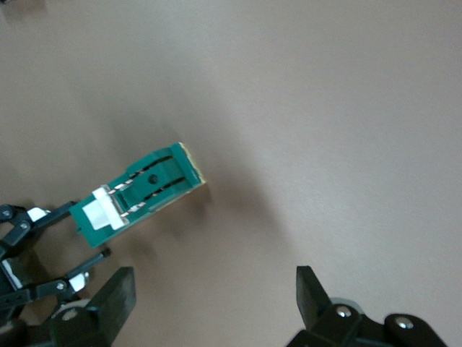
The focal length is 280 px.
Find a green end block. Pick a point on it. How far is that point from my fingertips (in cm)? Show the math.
Where the fingertips would meet: pixel (214, 276), depth ≈ 16.4 cm
Green end block: pixel (166, 175), depth ≈ 23.1 cm
Ahead = object depth − fingertip depth = 23.1 − 16.4 = 6.7 cm
Right of the fingertips ≈ -4.4 cm
Down from the fingertips ≈ -5.9 cm
Straight-line distance = √(ahead² + right² + down²) = √(6.7² + (-4.4)² + (-5.9)²) = 10.0 cm
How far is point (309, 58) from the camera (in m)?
0.265
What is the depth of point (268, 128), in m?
0.269
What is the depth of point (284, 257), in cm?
27.0
